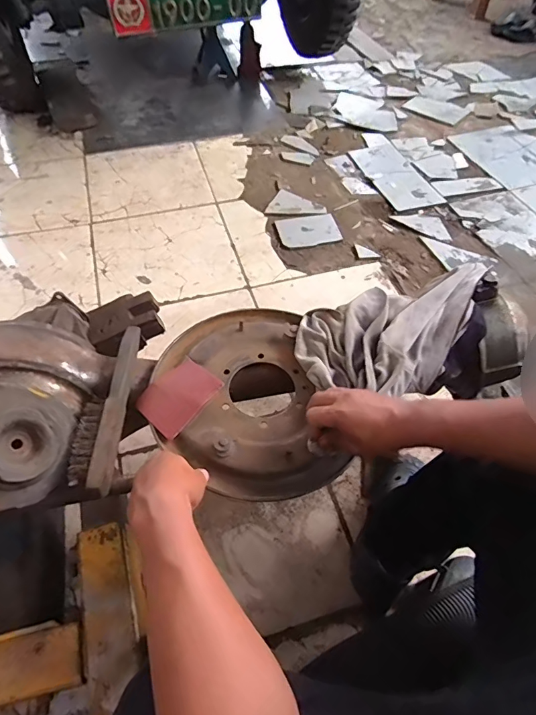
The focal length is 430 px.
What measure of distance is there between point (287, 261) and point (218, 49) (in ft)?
3.954

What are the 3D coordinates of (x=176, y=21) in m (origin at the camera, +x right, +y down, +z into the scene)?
(-0.269, -0.988, 1.260)

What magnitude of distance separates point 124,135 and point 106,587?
1.572 meters

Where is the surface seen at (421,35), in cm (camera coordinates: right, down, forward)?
(80.8, -170.0, 226.2)

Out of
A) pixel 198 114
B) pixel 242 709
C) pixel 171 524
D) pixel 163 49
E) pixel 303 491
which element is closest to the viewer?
pixel 242 709

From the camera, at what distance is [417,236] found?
4.310ft

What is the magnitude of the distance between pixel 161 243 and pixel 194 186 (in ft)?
0.932

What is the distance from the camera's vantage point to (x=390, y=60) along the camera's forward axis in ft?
6.863

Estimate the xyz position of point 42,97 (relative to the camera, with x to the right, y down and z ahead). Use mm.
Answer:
(-860, -990, 1634)

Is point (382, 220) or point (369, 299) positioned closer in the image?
point (369, 299)

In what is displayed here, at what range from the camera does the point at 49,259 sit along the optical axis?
1227 mm

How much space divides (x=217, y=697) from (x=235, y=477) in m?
0.254

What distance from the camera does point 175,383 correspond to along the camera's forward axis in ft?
1.888

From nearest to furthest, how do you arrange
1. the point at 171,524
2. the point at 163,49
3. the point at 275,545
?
the point at 171,524 < the point at 275,545 < the point at 163,49

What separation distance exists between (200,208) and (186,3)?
0.564m

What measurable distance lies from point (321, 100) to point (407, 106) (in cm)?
36.5

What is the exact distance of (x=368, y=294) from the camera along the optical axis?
683mm

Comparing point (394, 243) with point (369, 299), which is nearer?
point (369, 299)

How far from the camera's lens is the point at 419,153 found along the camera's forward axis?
1583 millimetres

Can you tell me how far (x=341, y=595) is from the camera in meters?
0.755

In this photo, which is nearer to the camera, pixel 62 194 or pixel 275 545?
pixel 275 545

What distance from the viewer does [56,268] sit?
3.952ft

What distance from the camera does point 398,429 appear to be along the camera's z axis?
447 millimetres
